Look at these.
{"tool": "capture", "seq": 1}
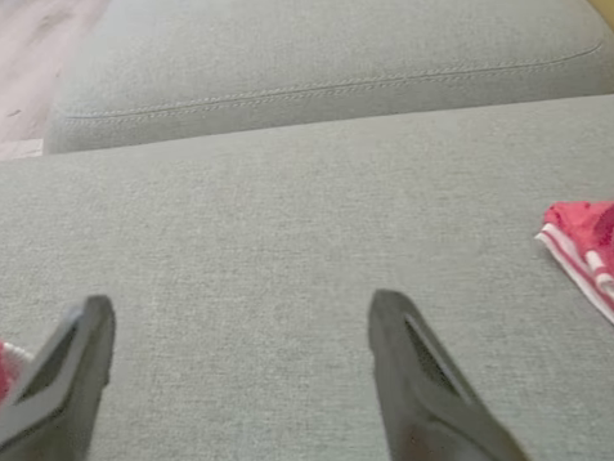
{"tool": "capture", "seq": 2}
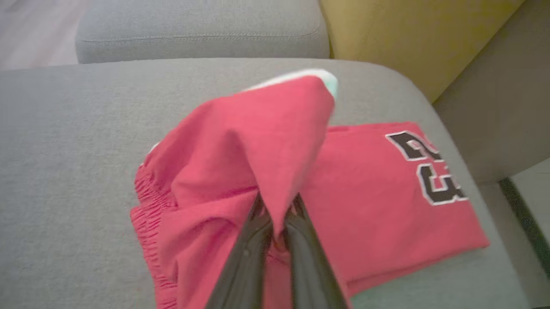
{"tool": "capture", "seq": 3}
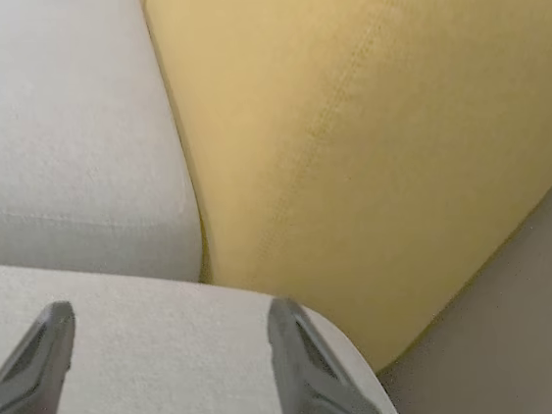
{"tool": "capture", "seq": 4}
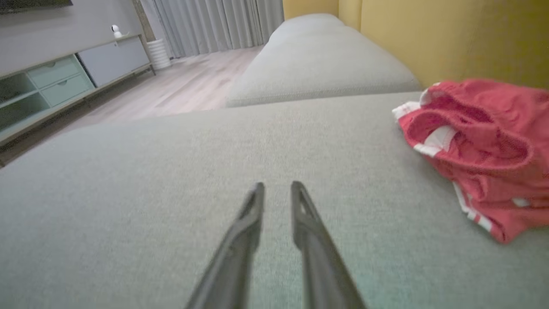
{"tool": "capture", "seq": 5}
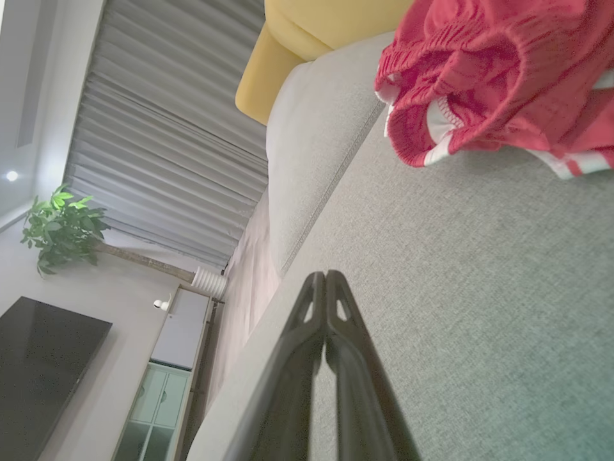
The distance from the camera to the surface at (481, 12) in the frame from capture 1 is 0.609 metres.
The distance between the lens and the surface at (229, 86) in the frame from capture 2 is 0.297 metres.
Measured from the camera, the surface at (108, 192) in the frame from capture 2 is 0.202 metres away.
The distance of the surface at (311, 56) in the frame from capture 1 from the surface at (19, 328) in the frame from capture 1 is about 0.392 metres.
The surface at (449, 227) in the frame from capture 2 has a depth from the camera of 0.200 metres.
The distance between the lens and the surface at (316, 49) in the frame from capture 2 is 0.464 metres.
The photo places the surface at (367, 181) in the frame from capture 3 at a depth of 0.490 metres.
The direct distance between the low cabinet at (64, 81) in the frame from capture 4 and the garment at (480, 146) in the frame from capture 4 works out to 2.595 metres.
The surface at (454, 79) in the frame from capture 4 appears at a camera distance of 0.480 metres.
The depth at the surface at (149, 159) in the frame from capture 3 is 0.589 metres.
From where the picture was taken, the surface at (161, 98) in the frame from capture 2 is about 0.273 metres away.
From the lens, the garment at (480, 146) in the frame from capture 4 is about 0.172 metres away.
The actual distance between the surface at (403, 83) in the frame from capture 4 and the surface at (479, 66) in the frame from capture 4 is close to 0.150 metres.
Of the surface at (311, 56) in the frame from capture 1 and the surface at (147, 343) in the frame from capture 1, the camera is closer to the surface at (147, 343) in the frame from capture 1.
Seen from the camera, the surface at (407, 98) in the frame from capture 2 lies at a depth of 0.335 metres.
